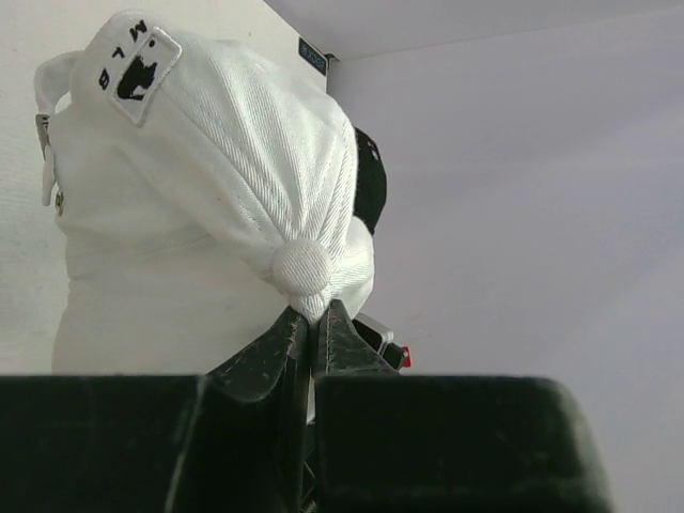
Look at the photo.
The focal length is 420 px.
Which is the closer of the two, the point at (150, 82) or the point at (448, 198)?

The point at (150, 82) is in front.

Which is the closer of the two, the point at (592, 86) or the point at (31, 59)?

The point at (31, 59) is in front.

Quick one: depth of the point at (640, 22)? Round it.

0.68 m or so.

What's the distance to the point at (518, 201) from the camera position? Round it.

Roughly 0.76 m from the viewpoint.

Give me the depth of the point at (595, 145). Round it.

I'd estimate 0.70 m.

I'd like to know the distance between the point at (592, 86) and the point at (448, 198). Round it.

Approximately 0.30 m.

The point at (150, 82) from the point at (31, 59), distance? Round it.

About 0.35 m, straight-line.

